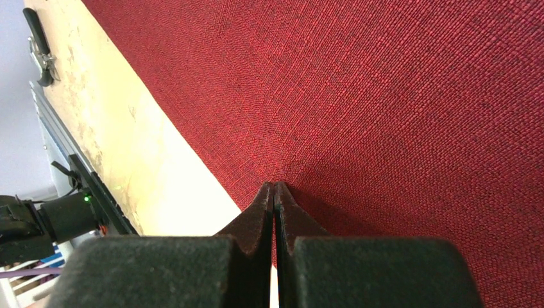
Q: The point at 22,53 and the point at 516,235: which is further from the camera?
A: the point at 22,53
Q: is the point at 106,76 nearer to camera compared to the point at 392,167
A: no
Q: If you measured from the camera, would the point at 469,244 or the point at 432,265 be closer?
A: the point at 432,265
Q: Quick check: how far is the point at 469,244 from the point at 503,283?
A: 1.6 centimeters
